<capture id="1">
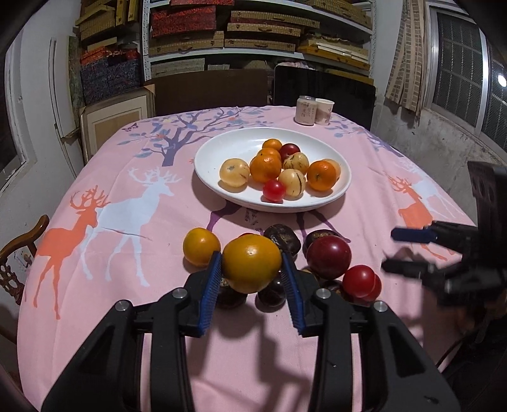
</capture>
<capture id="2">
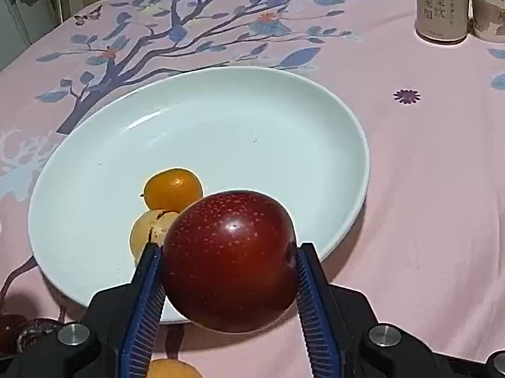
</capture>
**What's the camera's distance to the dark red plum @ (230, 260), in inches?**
About 4.0 inches from the camera.

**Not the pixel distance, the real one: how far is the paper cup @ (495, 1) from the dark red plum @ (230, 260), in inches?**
Roughly 18.4 inches.

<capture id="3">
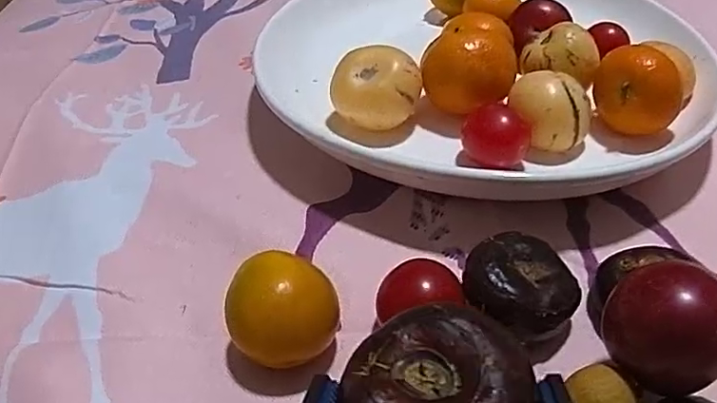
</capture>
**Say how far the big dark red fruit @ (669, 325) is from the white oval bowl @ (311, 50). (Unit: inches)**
Looks like 10.2 inches.

